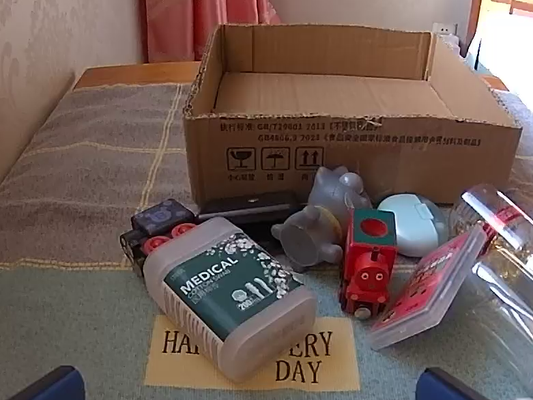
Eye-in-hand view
Question: If the camera were level and pointing due north, would the red toy train be toward the west or east?
Answer: east

Question: After a top-bottom mirror of this image, would the red toy train sit in the left or right half?
Answer: right

